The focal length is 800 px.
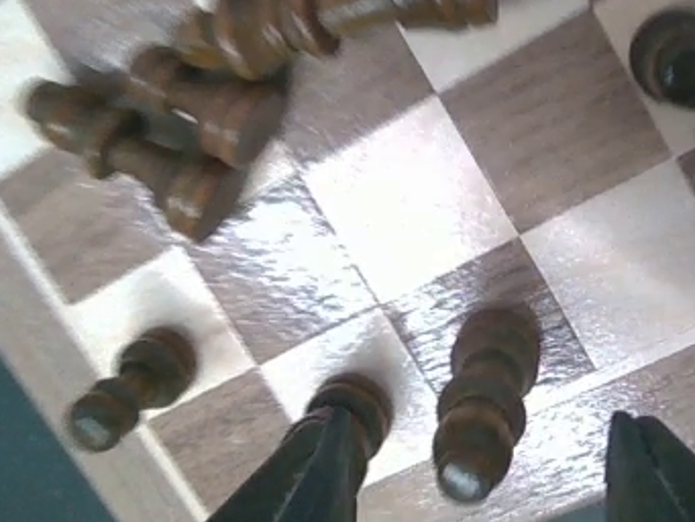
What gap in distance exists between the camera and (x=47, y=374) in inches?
7.33

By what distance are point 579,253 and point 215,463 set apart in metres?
0.092

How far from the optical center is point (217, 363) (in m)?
0.172

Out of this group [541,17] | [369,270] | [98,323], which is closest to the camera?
[541,17]

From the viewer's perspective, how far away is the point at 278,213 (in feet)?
0.512

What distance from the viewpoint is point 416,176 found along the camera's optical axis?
14.5cm

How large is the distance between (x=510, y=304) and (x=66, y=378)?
0.099 metres

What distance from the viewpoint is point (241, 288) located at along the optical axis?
6.47 inches

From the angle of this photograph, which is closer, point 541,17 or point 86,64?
point 541,17

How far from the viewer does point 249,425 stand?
0.573 ft

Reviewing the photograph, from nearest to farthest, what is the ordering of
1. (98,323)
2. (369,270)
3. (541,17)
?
(541,17)
(369,270)
(98,323)

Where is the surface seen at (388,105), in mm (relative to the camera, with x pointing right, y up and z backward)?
(7, 28, -142)

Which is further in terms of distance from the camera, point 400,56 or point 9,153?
point 9,153

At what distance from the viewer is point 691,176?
0.427ft

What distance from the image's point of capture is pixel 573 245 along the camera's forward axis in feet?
0.462

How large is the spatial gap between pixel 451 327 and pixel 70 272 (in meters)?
0.081

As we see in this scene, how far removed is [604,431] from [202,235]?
84 millimetres

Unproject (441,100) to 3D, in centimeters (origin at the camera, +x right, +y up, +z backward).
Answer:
(1.7, 2.8, -13.9)

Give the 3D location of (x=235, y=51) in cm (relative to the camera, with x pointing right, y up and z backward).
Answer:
(-1.8, 3.4, -13.2)

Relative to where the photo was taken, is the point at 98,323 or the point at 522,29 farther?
the point at 98,323

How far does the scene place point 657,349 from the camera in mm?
143

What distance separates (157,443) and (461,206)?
8.7 cm

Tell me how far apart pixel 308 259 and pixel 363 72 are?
38 millimetres
